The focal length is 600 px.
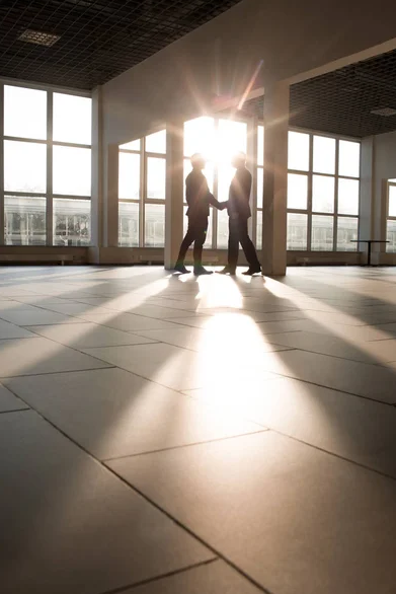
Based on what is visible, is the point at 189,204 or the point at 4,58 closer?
the point at 189,204

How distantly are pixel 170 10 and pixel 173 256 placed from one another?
5.06 metres

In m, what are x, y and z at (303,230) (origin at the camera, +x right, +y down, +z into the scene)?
(3.75, -2.36, 21.49)

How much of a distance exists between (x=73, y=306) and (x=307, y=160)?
17932 mm

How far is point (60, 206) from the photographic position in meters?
17.1

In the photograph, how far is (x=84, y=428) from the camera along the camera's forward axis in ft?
5.18

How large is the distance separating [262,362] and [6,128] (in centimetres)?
1550

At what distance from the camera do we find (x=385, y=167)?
21.5 meters

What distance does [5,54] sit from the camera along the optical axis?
13893 mm

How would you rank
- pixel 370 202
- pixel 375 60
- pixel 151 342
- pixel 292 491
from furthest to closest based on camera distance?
pixel 370 202 > pixel 375 60 > pixel 151 342 > pixel 292 491

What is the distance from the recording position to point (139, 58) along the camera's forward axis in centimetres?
1383

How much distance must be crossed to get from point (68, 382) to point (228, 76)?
990cm

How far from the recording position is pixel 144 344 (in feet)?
9.75

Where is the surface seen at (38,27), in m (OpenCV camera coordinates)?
(-3.18, -5.37, 12.06)

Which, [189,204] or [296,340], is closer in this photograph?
[296,340]

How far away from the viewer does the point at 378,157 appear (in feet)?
71.5

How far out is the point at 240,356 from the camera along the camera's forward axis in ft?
8.76

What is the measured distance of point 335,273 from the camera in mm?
13481

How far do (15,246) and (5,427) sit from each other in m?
15.6

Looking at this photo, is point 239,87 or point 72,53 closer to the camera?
point 239,87

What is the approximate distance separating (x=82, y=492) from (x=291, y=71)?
9424mm

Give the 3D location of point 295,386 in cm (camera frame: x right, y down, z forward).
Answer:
(34, 31, 209)

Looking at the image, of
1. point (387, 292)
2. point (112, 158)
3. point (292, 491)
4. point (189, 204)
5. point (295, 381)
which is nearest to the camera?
point (292, 491)
